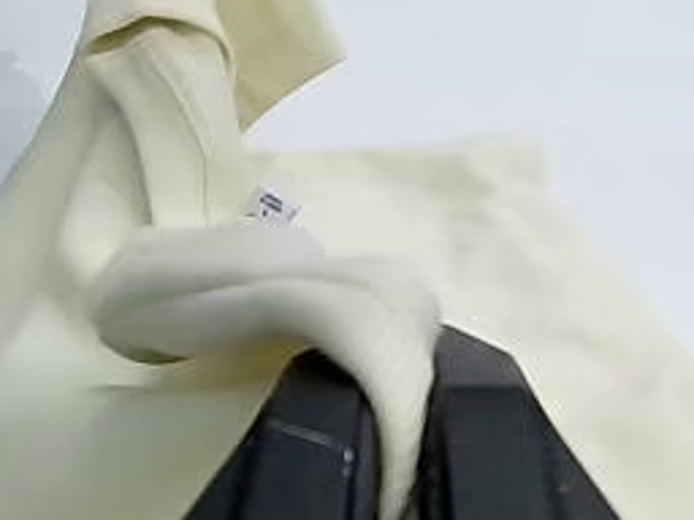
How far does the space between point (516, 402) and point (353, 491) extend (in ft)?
0.057

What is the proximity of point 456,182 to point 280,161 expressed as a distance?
7.7 cm

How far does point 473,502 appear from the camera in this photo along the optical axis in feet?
0.210

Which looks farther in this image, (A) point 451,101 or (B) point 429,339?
(A) point 451,101

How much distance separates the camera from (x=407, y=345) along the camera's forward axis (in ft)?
0.265

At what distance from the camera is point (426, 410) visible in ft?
0.251

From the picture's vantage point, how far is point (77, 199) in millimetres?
227

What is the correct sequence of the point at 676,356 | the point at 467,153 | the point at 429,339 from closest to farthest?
the point at 429,339 → the point at 676,356 → the point at 467,153

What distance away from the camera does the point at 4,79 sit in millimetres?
413

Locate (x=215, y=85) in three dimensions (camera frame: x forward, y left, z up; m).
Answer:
(0.228, 0.035, 0.047)

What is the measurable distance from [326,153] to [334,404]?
30.9 cm

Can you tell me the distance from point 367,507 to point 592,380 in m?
0.220

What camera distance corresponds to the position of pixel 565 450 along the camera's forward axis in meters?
0.069

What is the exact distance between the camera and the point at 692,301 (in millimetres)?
314

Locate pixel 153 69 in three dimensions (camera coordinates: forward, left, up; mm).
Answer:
(224, 50, 50)

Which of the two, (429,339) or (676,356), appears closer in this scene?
(429,339)

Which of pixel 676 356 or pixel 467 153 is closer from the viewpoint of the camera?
pixel 676 356

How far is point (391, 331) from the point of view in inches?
3.21

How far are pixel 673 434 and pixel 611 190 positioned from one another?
14.7 centimetres

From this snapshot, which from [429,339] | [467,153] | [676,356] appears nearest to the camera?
[429,339]

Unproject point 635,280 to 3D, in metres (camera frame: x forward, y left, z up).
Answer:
(0.320, -0.115, -0.008)

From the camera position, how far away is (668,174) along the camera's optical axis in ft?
1.271

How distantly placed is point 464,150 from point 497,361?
12.16 inches
